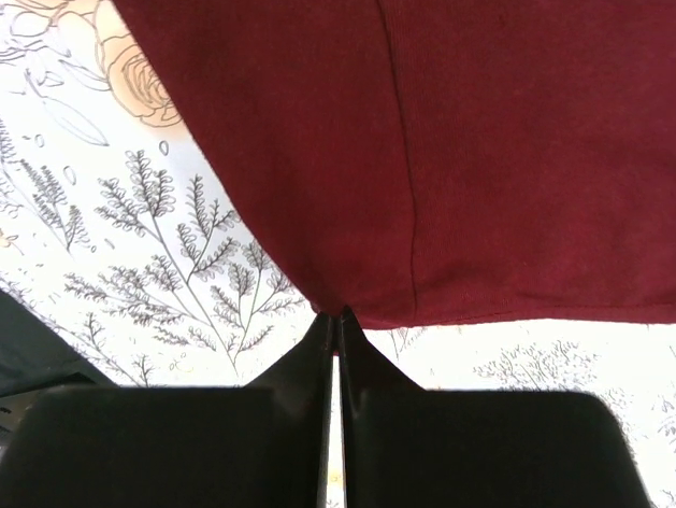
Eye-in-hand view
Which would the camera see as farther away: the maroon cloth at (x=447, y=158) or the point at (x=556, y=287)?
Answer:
point at (x=556, y=287)
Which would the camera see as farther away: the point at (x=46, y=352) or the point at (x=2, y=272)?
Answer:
point at (x=46, y=352)
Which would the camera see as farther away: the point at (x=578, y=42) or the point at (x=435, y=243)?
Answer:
point at (x=435, y=243)
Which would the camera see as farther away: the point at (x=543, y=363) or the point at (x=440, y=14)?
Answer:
point at (x=543, y=363)
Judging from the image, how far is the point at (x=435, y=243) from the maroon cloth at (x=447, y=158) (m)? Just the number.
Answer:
0.032
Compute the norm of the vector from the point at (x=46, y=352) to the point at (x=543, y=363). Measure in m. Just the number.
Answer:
0.241
